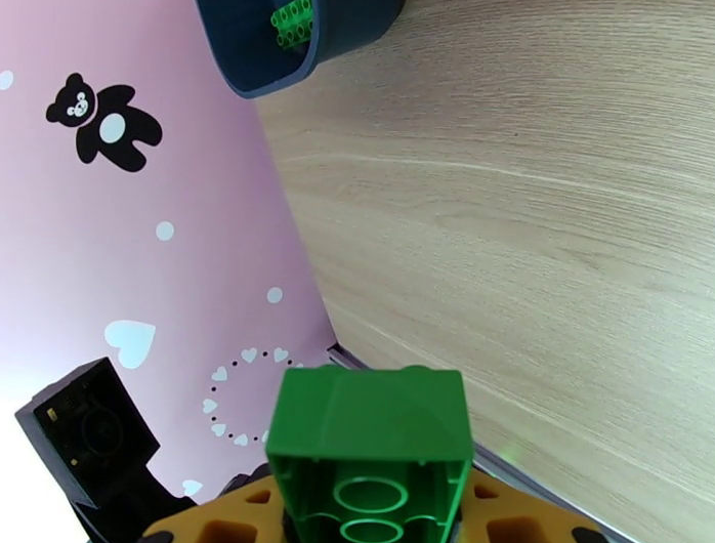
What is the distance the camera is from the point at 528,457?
322 millimetres

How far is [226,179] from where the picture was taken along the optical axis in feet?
1.611

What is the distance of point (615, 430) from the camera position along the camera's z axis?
22.1 cm

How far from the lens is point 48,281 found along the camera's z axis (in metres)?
0.398

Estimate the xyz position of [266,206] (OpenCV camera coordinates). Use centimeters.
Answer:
(-11.3, -8.1, 53.0)

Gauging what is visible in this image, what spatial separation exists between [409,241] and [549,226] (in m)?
0.131

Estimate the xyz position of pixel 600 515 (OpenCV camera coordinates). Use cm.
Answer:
(19.9, 20.0, 26.4)

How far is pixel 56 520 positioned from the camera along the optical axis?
17.05 inches

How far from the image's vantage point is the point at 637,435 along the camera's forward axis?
20.4 cm

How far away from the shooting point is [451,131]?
229 mm

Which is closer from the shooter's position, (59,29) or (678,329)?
(678,329)

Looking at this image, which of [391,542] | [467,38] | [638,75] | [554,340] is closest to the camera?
[391,542]

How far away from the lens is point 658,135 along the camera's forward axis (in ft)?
0.428

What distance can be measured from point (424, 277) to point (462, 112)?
5.61 inches

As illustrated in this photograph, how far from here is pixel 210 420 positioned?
0.566 m

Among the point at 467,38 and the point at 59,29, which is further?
the point at 59,29

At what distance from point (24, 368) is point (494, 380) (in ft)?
1.736

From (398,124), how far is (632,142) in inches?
6.01

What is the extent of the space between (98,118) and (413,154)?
13.97 inches

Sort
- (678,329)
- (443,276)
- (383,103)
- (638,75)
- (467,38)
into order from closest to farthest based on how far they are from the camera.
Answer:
(638,75) < (678,329) < (467,38) < (383,103) < (443,276)

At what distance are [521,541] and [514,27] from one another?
19.1cm

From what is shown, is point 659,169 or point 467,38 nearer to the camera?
point 659,169

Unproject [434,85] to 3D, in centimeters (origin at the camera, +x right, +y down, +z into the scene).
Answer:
(4.2, -10.3, 22.0)
